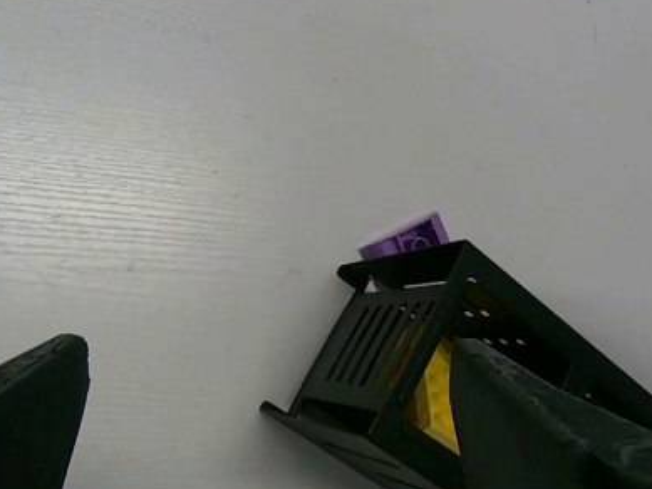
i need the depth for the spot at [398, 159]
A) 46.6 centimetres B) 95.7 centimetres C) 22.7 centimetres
A

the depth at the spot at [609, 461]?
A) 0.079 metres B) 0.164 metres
A

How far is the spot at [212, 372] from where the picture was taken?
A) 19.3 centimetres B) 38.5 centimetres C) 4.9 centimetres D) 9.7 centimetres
B

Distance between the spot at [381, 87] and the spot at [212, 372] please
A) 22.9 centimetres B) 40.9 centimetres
A

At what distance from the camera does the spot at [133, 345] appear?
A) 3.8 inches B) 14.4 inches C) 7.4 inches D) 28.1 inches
B

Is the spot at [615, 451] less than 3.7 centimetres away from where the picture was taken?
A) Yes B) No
B

